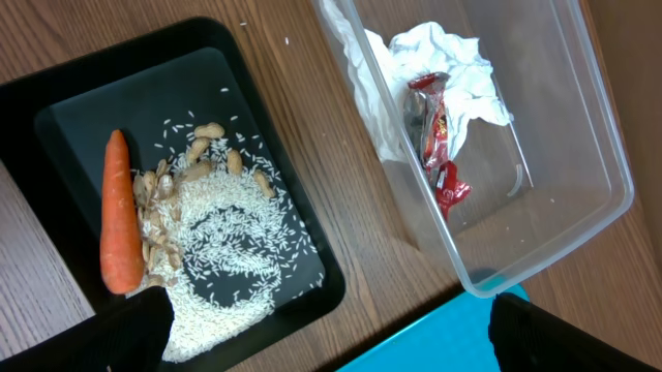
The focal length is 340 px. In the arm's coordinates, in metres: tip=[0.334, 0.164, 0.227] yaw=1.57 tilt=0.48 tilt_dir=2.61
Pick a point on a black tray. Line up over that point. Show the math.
Black tray: pixel (52, 101)
Going straight down, the gripper lands at: (268, 211)
Offset right in the image ≈ -0.175 m
Offset up in the image ≈ 0.093 m
Image right, in the arm's axes = (cos(yaw), sin(yaw)) = (cos(1.57), sin(1.57)) = (0.001, 1.000)
Image up, in the arm's axes = (-sin(yaw), cos(yaw)) = (-1.000, 0.001)
Move = offset right × image right + offset up × image up = -0.175 × (0.001, 1.000) + 0.093 × (-1.000, 0.001) = (-0.093, -0.175) m
Goal = tip + move = (0.334, 0.164) + (-0.093, -0.175) = (0.241, -0.011) m
Distance to move = √((-0.093)² + (-0.175)²) = 0.198 m
Already lined up (within 0.02 m)? 0.198 ≥ 0.02, so no
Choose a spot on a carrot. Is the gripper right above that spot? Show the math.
Carrot: pixel (122, 265)
Going straight down, the gripper lands at: (268, 211)
Offset right in the image ≈ -0.118 m
Offset up in the image ≈ -0.039 m
Image right, in the arm's axes = (cos(yaw), sin(yaw)) = (cos(1.57), sin(1.57)) = (0.001, 1.000)
Image up, in the arm's axes = (-sin(yaw), cos(yaw)) = (-1.000, 0.001)
Move = offset right × image right + offset up × image up = -0.118 × (0.001, 1.000) + (-0.039) × (-1.000, 0.001) = (0.039, -0.118) m
Goal = tip + move = (0.334, 0.164) + (0.039, -0.118) = (0.373, 0.046) m
Distance to move = √(0.039² + (-0.118)²) = 0.124 m
Lined up (within 0.02 m)? 0.124 ≥ 0.02, so no
